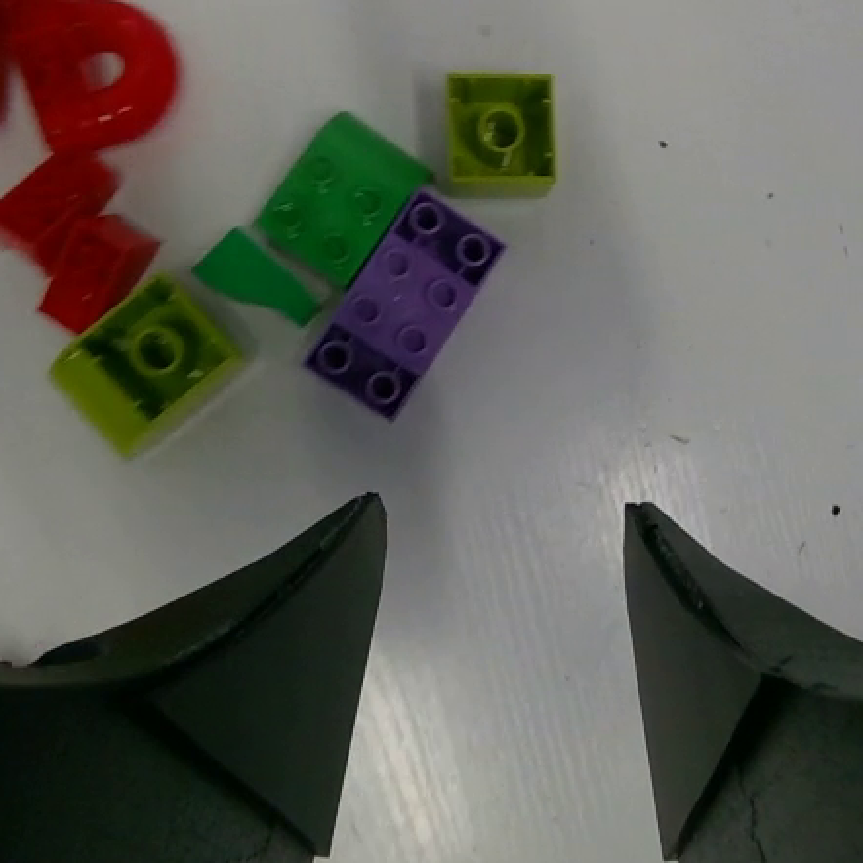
With respect to the purple brick @ (342, 358), the fingertips show up on the right side of the frame.
direction to move the purple lego @ (407, 303) to reach the small red lego @ (108, 254), left or right: left
